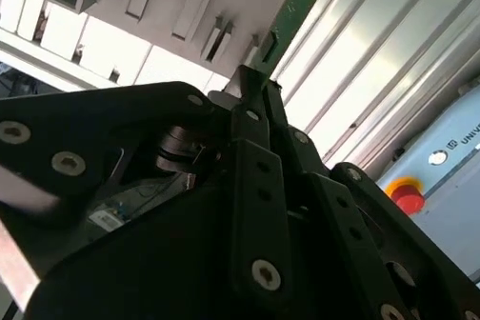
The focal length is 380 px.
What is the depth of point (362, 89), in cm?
37.1
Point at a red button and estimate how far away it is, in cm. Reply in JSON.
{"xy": [407, 196], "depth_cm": 36.3}
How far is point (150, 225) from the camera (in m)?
0.07
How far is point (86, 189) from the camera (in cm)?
7.1
